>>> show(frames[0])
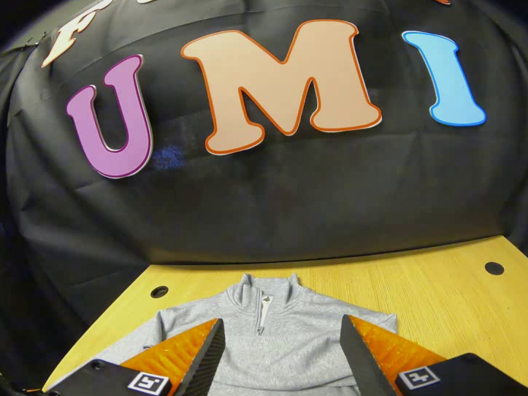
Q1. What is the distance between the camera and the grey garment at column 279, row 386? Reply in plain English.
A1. About 22.3 cm.

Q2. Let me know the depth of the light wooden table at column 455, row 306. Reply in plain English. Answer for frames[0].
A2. Its depth is about 28.7 cm.

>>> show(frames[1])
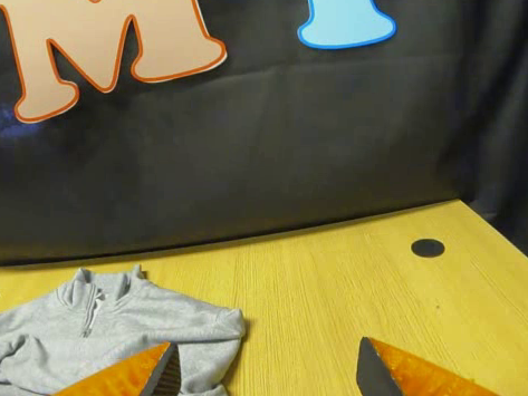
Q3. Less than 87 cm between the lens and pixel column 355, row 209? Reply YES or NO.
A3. YES

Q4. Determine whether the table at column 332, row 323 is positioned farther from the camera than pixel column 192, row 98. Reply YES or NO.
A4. NO

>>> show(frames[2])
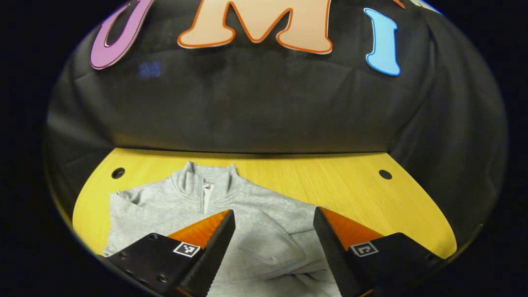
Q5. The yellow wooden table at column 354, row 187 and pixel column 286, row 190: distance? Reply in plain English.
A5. Around 18.6 cm.

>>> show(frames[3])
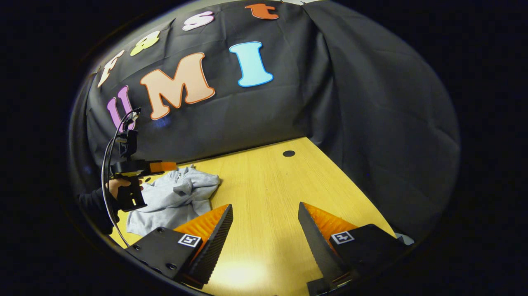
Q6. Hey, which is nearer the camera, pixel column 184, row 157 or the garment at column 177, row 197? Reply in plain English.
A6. The garment at column 177, row 197 sits closer.

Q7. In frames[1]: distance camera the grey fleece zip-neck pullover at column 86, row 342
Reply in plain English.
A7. Estimated at 42.8 cm.

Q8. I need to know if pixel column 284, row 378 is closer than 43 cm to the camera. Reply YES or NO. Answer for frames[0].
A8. YES

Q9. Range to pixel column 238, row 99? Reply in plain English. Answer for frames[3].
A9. Close to 57.1 cm.

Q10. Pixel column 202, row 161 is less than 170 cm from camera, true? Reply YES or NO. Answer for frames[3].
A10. YES

